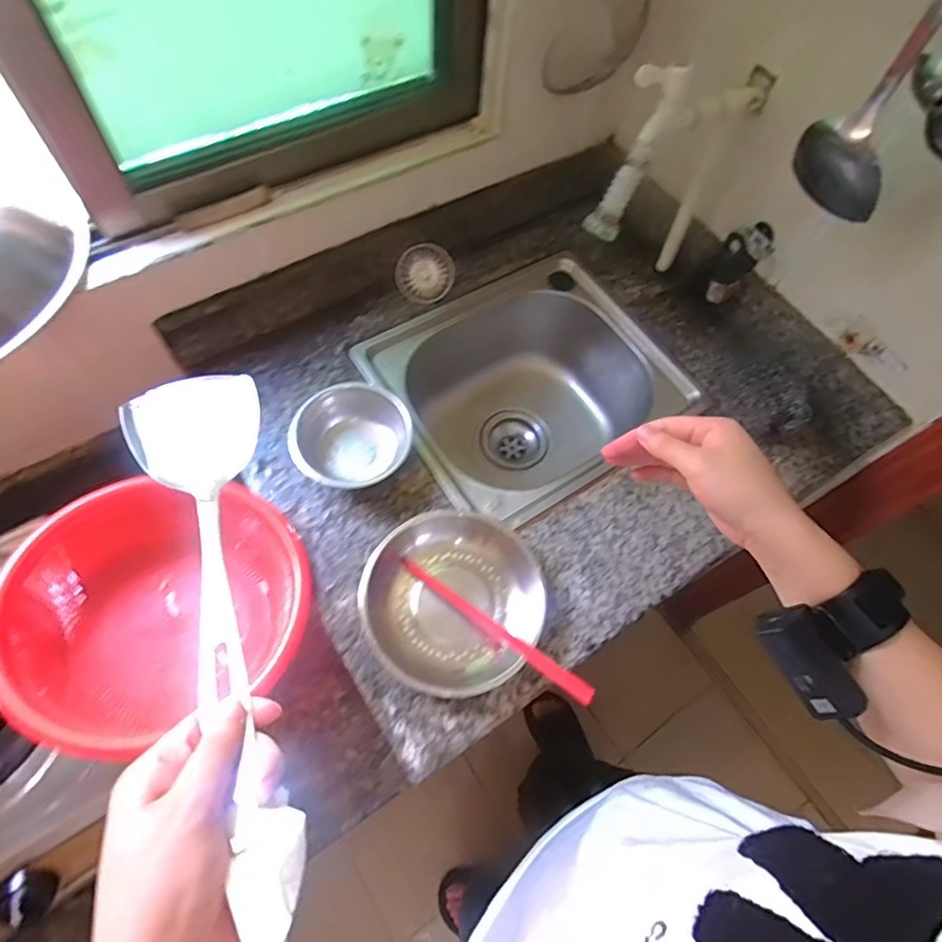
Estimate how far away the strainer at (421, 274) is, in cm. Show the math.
Edges: (424, 242), (424, 306)
True size ≈ 8.9 cm
Size in pixels = 306 − 242 = 64 px
Focal length ≈ 570 px
Distance = focal length × true size ÷ size in pixels = 570 × 8.9 ÷ 64 = 79.3 cm
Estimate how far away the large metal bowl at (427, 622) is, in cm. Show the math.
Edges: (357, 603), (547, 603)
True size ≈ 20.1 cm
Size in pixels = 547 − 357 = 190 px
Distance = focal length × true size ÷ size in pixels = 570 × 20.1 ÷ 190 = 60.3 cm
